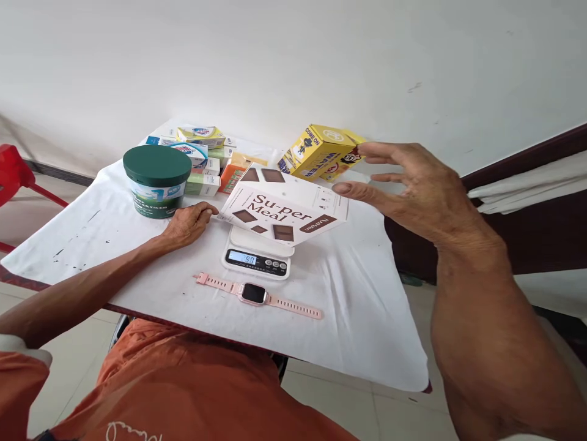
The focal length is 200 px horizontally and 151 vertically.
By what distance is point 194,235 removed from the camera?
295 mm

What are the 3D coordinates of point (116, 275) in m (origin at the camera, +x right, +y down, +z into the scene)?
(-0.231, 0.104, 0.202)

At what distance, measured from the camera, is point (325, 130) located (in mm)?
546

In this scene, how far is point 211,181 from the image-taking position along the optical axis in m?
0.395

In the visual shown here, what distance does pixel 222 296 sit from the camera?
317mm

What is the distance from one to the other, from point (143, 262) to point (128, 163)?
19.6 cm

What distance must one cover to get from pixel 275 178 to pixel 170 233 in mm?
203

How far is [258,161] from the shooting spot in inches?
17.23

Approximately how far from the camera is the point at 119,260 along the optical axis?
0.210 m

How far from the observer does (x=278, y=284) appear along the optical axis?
0.390 metres

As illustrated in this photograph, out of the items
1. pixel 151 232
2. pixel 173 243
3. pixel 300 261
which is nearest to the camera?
pixel 173 243

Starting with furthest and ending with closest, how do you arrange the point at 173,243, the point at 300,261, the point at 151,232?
the point at 300,261 > the point at 151,232 > the point at 173,243

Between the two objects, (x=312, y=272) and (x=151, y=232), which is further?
(x=312, y=272)

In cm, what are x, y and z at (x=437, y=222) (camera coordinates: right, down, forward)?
(12.1, 0.2, 25.4)

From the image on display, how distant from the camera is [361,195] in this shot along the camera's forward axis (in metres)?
0.249

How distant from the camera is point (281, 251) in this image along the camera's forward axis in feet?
1.329

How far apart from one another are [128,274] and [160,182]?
0.188m

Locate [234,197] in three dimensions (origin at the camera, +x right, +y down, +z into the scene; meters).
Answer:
(-0.089, -0.049, 0.306)

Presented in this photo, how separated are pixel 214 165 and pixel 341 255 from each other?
0.393 m

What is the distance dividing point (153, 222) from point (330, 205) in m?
0.314

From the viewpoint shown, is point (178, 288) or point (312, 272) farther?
point (312, 272)

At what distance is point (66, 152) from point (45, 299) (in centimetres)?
107.4
